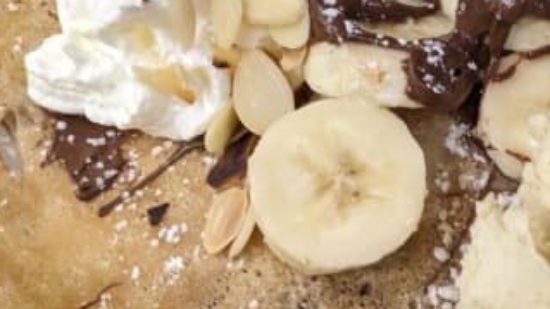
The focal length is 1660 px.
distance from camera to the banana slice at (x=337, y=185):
320 mm
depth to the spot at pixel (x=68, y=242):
337 mm
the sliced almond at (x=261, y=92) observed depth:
328 mm
